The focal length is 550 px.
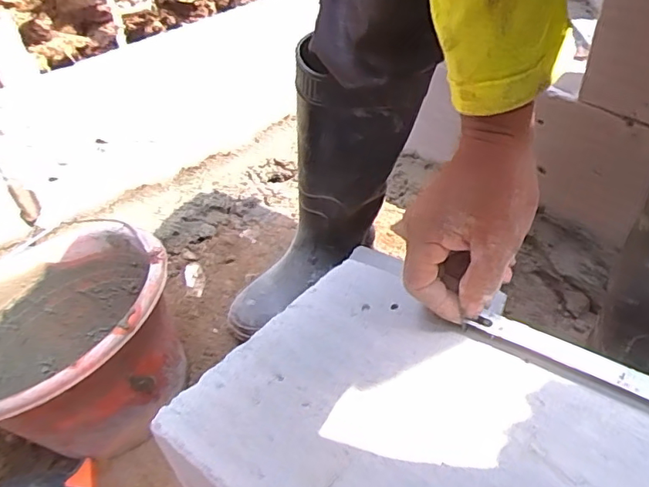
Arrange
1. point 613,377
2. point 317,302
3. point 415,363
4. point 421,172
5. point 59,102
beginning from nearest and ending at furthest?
point 613,377 < point 415,363 < point 317,302 < point 59,102 < point 421,172

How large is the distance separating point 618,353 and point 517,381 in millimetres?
259

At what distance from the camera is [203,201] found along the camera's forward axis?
93.6cm

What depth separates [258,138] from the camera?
1.002m

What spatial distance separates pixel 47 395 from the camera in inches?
18.95

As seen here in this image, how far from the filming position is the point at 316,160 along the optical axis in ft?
1.997

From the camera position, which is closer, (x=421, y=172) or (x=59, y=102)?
(x=59, y=102)

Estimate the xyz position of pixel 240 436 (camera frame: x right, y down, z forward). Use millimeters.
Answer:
(-49, 115, 333)

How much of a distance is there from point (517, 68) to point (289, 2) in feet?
2.889

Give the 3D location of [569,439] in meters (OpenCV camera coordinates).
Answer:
(0.134, 0.107, 0.289)

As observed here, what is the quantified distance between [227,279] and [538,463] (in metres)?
0.640

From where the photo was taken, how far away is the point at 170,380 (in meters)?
0.625

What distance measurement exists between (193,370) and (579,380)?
0.523 meters

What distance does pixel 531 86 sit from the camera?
318mm

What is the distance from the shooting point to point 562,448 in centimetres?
28.6

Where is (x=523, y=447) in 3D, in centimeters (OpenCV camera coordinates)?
(10.9, 11.1, 29.1)

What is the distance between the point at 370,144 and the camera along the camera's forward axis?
58.5 centimetres

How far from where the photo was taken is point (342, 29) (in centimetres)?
49.9

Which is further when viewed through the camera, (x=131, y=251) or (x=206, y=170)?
(x=206, y=170)

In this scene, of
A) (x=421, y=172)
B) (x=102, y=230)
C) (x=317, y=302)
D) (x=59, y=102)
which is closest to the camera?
(x=317, y=302)

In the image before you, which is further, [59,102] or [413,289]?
[59,102]

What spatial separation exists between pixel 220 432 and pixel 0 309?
439 millimetres

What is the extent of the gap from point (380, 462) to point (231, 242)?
65.9 centimetres
